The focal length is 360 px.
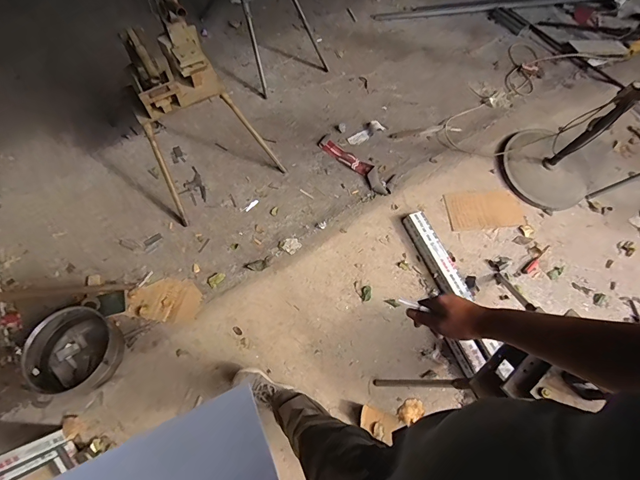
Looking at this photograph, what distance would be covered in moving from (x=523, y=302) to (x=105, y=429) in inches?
59.12

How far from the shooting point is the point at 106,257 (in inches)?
59.17

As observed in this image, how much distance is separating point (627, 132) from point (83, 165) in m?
2.665

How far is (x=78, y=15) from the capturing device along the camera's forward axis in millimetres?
1960

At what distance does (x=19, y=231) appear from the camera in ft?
5.047

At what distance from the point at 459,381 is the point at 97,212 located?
5.252 ft

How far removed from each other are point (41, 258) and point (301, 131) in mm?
1259

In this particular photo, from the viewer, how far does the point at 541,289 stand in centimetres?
148.7

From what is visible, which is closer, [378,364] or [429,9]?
[378,364]

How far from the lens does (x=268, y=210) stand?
63.72 inches

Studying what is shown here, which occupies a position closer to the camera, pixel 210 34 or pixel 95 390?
pixel 95 390

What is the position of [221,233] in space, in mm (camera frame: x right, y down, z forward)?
(-424, -27, 1559)

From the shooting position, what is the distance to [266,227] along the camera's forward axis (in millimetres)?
1579

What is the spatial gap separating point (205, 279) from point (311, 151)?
0.777m

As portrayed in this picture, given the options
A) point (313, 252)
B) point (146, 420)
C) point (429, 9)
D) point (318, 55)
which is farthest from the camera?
point (429, 9)

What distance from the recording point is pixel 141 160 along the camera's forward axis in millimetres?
1677

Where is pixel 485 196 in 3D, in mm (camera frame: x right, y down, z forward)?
(759, -196, 1635)

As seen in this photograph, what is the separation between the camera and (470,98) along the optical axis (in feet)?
6.265

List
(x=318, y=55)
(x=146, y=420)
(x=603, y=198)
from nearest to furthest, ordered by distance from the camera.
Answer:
1. (x=146, y=420)
2. (x=603, y=198)
3. (x=318, y=55)

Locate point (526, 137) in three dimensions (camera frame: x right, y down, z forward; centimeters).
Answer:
(98.2, -48.6, 169.7)

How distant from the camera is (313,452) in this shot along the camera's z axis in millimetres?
755

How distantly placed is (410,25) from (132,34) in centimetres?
164.5

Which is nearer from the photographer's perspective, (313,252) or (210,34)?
(313,252)
